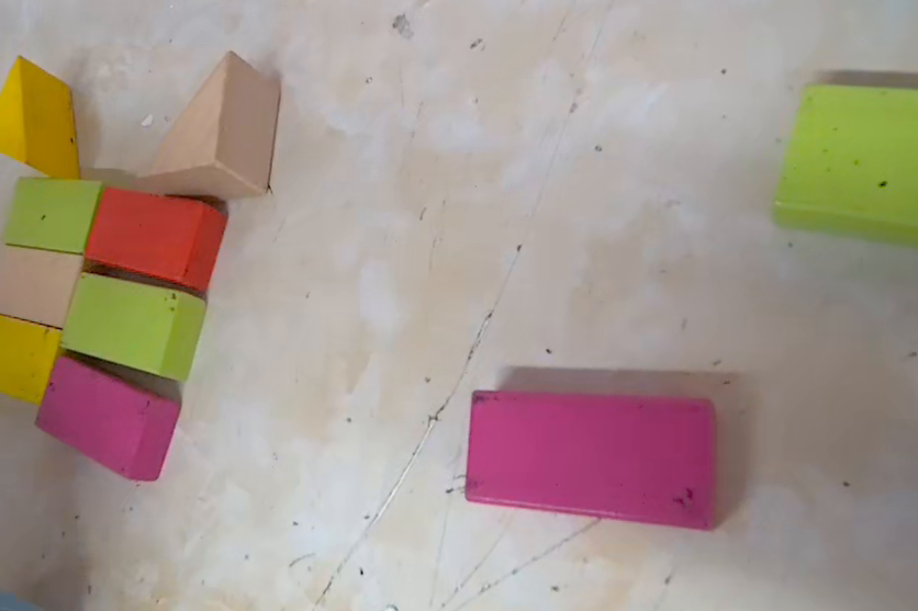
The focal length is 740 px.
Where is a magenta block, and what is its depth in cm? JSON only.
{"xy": [611, 456], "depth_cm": 18.0}
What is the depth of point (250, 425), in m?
0.259
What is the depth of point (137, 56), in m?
0.338
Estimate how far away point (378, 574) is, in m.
0.222
